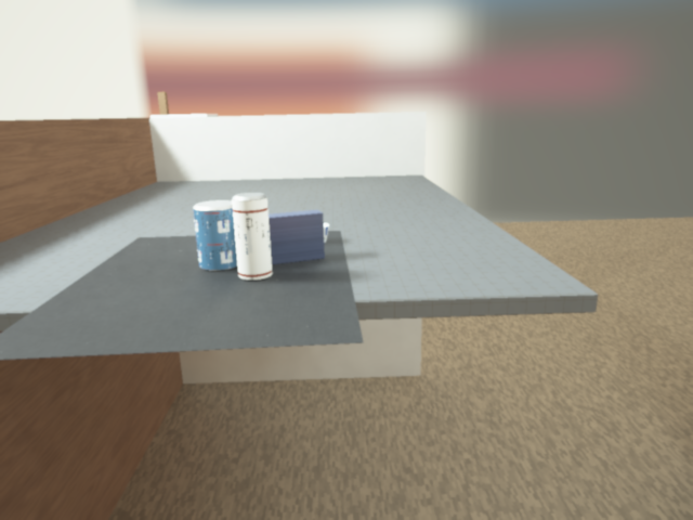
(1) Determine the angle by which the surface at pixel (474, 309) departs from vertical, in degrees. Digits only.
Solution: 1
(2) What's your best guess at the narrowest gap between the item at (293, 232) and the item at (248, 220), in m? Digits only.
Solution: 0.03
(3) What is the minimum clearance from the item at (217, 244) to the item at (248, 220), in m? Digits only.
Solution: 0.03
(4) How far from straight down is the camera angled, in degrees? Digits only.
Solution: 74
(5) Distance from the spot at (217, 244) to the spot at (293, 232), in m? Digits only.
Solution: 0.13
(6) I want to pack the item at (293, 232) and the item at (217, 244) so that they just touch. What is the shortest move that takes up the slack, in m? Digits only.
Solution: 0.03
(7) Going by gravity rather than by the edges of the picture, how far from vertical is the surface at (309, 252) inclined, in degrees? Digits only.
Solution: 0
